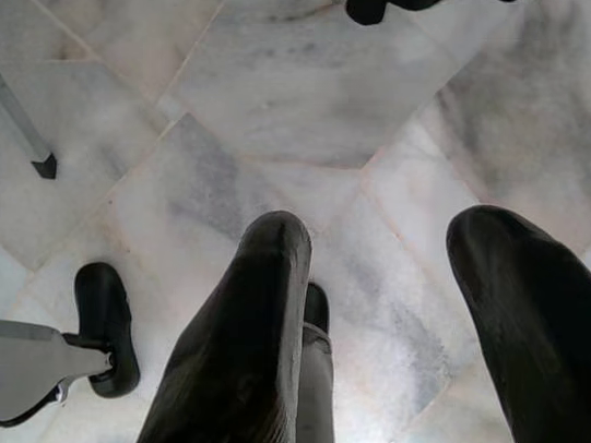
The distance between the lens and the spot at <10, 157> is 662 mm.
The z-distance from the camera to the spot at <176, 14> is 654 mm.
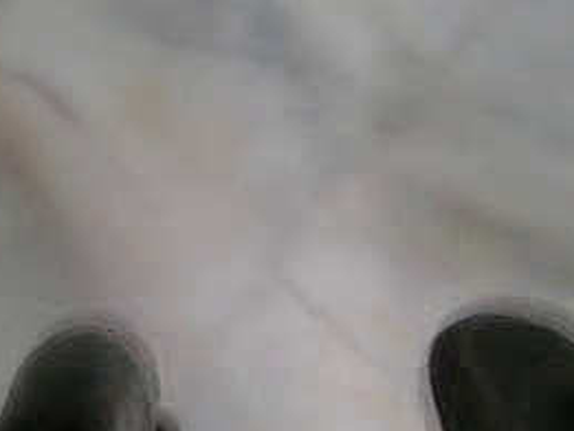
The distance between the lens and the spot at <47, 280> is 618 mm.
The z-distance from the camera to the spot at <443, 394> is 99 mm.
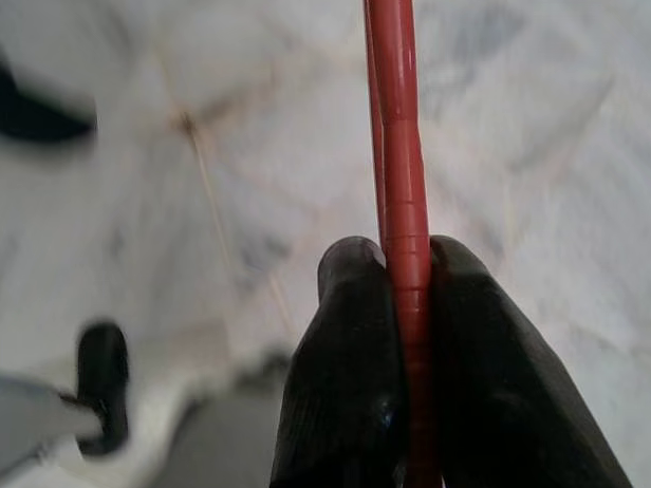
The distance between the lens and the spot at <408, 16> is 87 mm.
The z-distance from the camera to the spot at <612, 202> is 690 mm.
